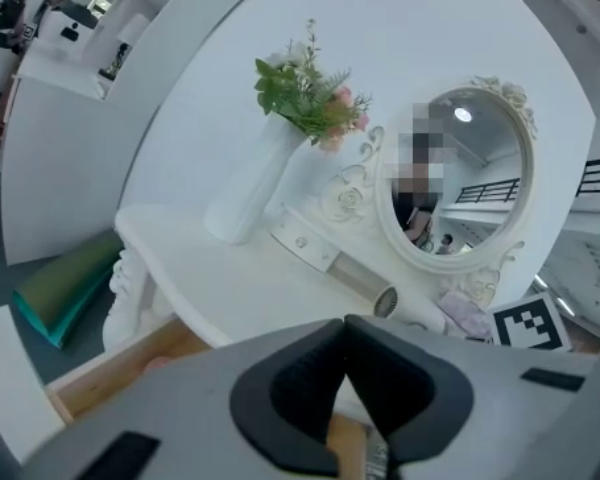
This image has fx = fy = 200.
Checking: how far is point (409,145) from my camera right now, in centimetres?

48.2 centimetres

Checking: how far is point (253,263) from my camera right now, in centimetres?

37.0 centimetres

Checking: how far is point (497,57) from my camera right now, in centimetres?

29.6 centimetres

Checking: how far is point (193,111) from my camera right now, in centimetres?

69.2 centimetres

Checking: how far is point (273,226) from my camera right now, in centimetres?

50.4 centimetres

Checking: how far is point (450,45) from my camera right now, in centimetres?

35.2 centimetres

